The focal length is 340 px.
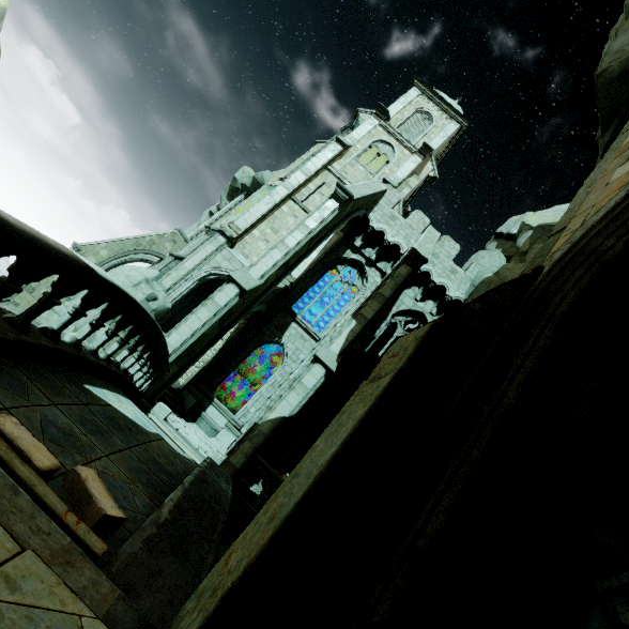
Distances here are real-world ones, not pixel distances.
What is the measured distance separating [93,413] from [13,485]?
2.77 metres

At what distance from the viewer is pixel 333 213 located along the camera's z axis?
48.9 feet

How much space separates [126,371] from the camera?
8.19m

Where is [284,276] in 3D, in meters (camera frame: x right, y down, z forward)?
(-1.36, -1.70, 15.29)

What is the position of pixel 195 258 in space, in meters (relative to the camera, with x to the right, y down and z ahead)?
(-6.35, -3.00, 18.16)

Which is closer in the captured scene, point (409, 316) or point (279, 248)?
point (279, 248)

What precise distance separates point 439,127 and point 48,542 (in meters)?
31.7

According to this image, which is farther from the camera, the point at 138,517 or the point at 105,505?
the point at 138,517

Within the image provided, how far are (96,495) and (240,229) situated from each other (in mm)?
17587

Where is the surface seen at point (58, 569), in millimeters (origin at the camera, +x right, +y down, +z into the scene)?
(-1594, 1586, 2059)

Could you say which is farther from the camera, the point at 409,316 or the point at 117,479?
the point at 409,316

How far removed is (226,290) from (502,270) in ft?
50.9

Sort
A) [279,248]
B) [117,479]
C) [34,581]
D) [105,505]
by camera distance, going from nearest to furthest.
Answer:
[34,581]
[105,505]
[117,479]
[279,248]

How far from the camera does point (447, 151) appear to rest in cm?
3019

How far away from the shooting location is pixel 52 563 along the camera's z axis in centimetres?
207

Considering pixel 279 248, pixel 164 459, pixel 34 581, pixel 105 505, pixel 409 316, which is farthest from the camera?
pixel 409 316

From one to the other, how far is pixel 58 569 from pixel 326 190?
73.2 feet

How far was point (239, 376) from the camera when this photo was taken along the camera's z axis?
25.3m

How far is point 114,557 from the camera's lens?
2549 millimetres

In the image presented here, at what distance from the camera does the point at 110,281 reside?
16.2 feet

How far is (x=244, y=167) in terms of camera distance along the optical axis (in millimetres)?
29708

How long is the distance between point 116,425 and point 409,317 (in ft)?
58.0

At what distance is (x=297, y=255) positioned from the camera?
15.0m
